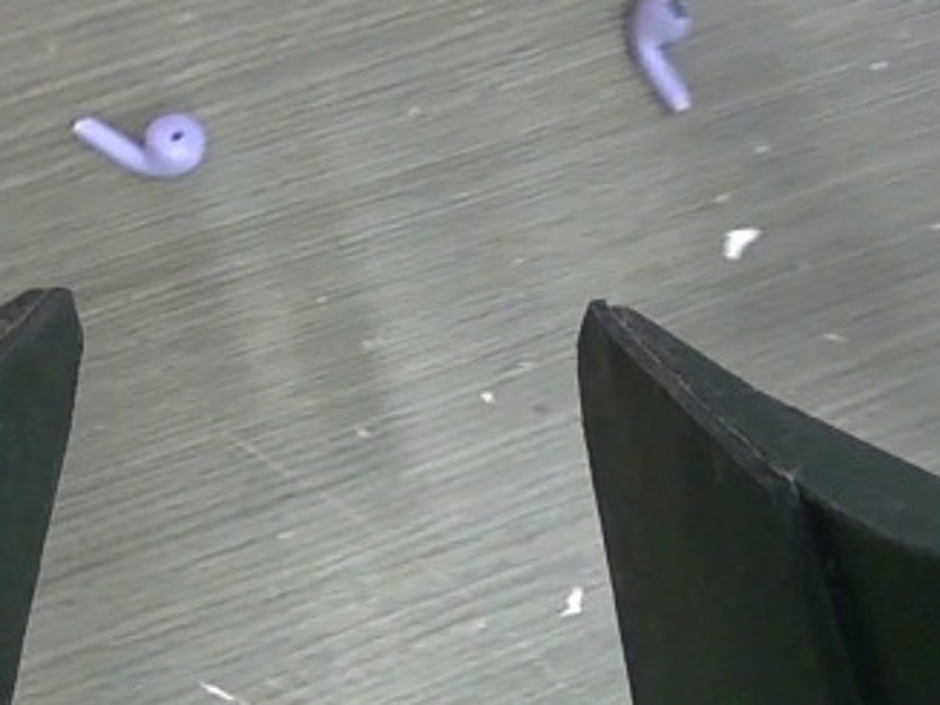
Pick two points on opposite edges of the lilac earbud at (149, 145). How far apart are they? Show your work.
Real size ≈ 3.0 cm
Endpoints: (90, 145), (205, 145)
Size in pixels = 205 - 90 = 115 px
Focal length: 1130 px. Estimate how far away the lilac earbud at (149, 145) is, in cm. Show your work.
Depth = focal length · real size / size in pixels = 1130 · 3.0 / 115 = 29.5 cm
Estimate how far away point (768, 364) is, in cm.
30.8
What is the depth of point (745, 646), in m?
0.089
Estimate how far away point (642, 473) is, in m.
0.118
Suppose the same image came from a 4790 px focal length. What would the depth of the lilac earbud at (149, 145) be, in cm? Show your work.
Depth = focal length · real size / size in pixels = 4790 · 3.0 / 115 = 125.0 cm
